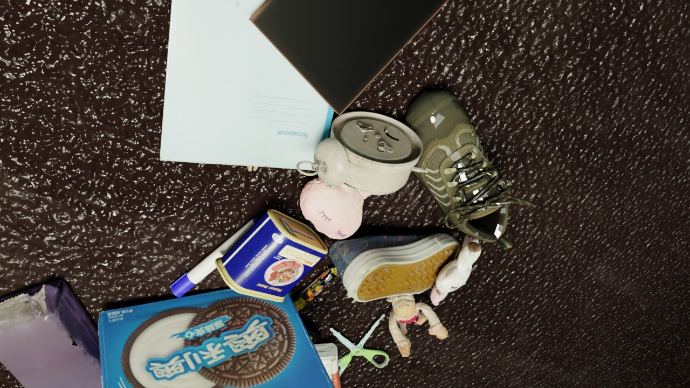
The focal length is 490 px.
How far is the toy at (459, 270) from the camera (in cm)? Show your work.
Opposite edges: (478, 240), (432, 303)
True size ≈ 11.4 cm
Apparent size = sqrt((478 - 432)^2 + (303 - 240)^2) = 78 px
Depth = focal length * true size / apparent size = 490 * 11.4 / 78 = 71.6 cm
